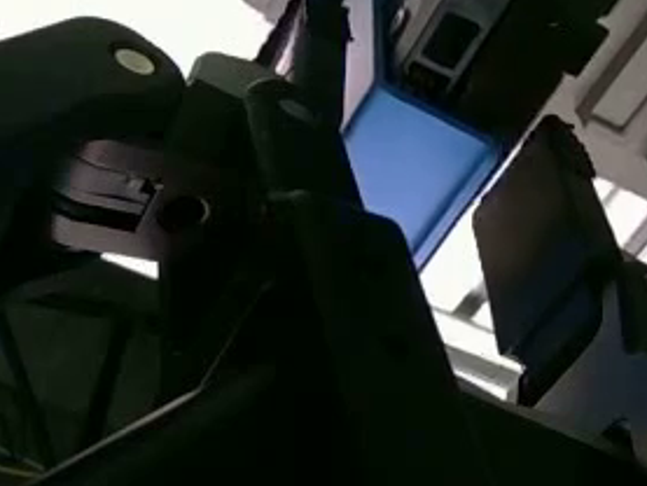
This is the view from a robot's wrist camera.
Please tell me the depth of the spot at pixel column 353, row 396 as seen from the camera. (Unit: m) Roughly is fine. Depth: 0.08 m.
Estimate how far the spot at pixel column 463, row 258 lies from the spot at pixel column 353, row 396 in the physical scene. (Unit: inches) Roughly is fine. roughly 11 in
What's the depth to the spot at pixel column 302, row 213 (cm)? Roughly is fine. 9 cm.
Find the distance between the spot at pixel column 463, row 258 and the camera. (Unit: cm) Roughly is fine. Close to 35 cm.
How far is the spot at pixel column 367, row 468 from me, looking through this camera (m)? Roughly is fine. 0.07 m.
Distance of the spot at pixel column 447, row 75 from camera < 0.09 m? no
